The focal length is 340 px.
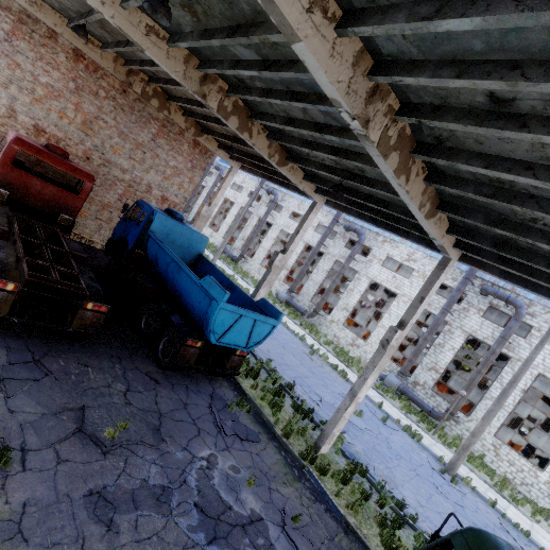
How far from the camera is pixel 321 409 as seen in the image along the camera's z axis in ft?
49.8

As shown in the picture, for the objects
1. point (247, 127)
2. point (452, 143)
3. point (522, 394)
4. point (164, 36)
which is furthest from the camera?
point (522, 394)

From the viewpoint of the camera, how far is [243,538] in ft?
21.8

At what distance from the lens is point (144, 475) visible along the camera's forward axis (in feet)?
21.6

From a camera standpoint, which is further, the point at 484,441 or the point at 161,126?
the point at 484,441

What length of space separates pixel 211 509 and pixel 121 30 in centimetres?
1099

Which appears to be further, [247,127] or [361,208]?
[361,208]

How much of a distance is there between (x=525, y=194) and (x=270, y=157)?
7.97 m

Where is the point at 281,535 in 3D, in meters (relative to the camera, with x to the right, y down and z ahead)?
(0.12, 5.49, 7.32)

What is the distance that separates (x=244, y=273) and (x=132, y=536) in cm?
3210

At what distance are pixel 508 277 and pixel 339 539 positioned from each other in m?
8.36

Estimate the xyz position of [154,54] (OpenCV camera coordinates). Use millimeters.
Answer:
(-3141, -5729, 8528)

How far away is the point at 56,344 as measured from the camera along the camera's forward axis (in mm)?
8502

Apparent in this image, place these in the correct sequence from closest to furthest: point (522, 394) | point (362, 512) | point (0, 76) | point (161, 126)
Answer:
point (362, 512)
point (0, 76)
point (161, 126)
point (522, 394)

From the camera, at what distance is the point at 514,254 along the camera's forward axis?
28.1 ft

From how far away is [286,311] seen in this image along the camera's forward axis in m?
33.0

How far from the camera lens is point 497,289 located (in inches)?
1024

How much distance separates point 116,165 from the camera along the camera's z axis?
1619 centimetres

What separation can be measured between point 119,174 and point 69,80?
4.34 meters

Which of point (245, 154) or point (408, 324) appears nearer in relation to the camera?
point (408, 324)

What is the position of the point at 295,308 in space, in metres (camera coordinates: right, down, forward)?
(2.01, 3.34, 34.75)

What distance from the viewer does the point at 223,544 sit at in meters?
6.29

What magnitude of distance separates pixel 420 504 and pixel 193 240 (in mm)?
13160
